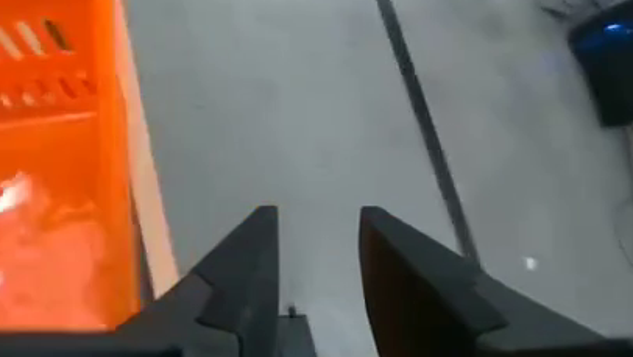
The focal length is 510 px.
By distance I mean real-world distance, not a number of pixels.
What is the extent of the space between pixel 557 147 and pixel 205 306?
1.82 m

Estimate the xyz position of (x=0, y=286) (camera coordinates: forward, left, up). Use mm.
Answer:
(170, 112, -38)

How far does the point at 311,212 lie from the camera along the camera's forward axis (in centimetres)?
110.8

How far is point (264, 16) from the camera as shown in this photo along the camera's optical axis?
118.1 cm

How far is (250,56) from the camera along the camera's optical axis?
3.691 feet

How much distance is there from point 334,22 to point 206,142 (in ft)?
1.70

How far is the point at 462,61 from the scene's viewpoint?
1548 millimetres

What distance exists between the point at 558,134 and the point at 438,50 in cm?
53.5

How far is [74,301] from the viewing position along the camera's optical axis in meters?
0.18

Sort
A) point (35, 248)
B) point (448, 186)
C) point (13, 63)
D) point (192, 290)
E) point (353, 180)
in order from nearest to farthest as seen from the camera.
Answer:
point (192, 290)
point (13, 63)
point (35, 248)
point (353, 180)
point (448, 186)

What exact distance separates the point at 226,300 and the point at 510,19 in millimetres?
1906

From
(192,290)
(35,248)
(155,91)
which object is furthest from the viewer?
(155,91)

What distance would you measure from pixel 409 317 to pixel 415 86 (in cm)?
138.4

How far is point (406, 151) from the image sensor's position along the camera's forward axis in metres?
1.32

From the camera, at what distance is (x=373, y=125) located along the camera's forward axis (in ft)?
4.21

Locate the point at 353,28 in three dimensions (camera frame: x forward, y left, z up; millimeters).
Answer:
(1338, -95, 395)

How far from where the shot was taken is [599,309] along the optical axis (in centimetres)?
158.6

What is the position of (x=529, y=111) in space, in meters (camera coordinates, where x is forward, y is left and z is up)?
(1.669, -0.670, 0.214)

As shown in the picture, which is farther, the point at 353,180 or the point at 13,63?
the point at 353,180

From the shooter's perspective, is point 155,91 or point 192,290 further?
point 155,91

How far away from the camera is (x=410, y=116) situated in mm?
1371

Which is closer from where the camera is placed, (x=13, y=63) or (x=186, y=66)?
(x=13, y=63)

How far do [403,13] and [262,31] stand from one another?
19.36 inches
